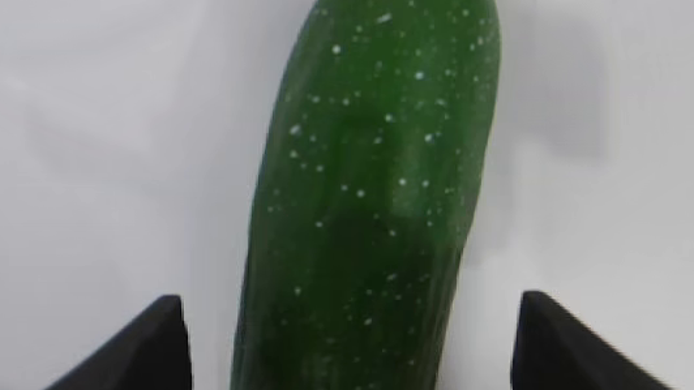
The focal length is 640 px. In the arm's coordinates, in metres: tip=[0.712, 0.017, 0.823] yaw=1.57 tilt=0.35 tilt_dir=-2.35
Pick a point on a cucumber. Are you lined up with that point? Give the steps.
Cucumber: at (364, 241)
Going straight down, the gripper lands at: (347, 337)
Offset right in the image ≈ 0.003 m
Offset up in the image ≈ 0.018 m
Image right, in the arm's axes = (cos(yaw), sin(yaw)) = (cos(1.57), sin(1.57)) = (0.001, 1.000)
Image up, in the arm's axes = (-sin(yaw), cos(yaw)) = (-1.000, 0.001)
Move = offset right × image right + offset up × image up = 0.003 × (0.001, 1.000) + 0.018 × (-1.000, 0.001) = (-0.018, 0.003) m
Target = tip + move = (0.712, 0.017) + (-0.018, 0.003) = (0.694, 0.020) m
Length of the move = √((-0.018)² + 0.003²) = 0.018 m
Lined up (within 0.02 m)? 0.018 < 0.02, so yes
